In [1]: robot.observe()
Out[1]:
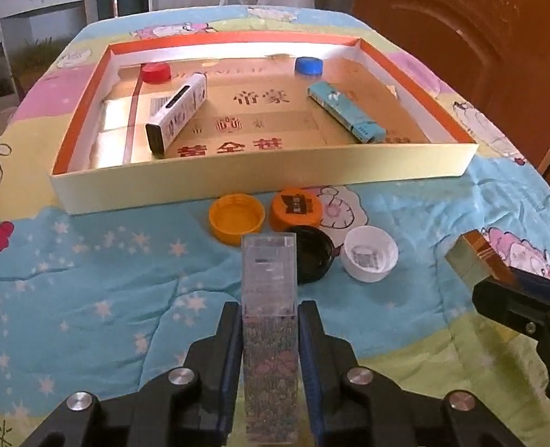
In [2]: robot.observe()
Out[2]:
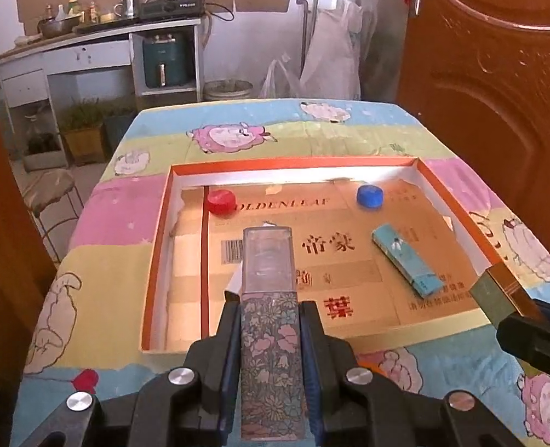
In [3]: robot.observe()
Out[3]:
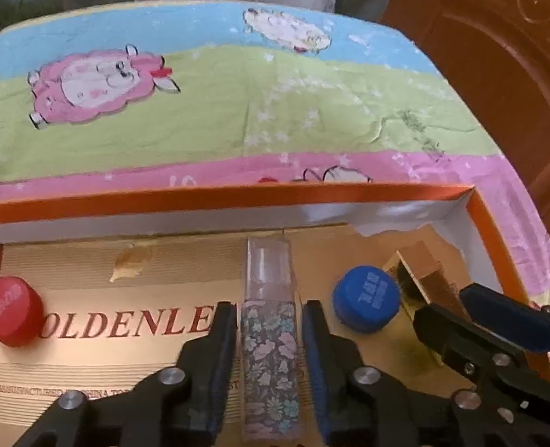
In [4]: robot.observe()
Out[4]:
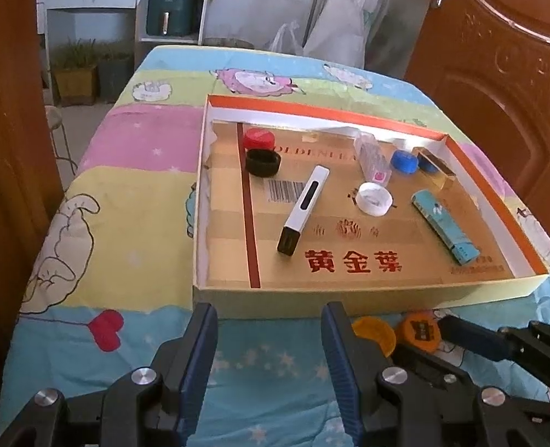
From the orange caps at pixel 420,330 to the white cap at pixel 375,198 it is 12 centimetres.
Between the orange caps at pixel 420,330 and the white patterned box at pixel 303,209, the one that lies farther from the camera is the white patterned box.
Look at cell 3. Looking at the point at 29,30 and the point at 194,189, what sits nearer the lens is the point at 194,189.
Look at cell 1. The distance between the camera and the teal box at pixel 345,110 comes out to 26 centimetres.
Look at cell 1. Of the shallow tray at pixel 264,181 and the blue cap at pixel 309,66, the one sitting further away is the blue cap.
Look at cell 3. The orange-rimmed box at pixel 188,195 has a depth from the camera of 13 centimetres.
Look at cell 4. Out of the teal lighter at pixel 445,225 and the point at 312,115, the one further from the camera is the point at 312,115.
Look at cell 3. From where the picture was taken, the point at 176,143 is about 19 centimetres away.
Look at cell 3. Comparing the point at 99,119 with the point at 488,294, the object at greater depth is the point at 99,119.
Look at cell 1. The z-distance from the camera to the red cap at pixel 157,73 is 29 centimetres.
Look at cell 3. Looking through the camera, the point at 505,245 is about 15 centimetres away.
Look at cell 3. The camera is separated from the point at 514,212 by 22 centimetres.
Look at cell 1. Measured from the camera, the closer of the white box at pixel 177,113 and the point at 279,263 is the point at 279,263.
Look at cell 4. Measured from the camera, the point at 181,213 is 24 centimetres away.
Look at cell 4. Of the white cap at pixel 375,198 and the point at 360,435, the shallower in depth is the point at 360,435.
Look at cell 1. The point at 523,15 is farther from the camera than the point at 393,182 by 19 centimetres.
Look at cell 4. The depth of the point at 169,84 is 40 centimetres.
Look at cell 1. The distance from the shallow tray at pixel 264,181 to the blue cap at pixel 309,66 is 19 centimetres.
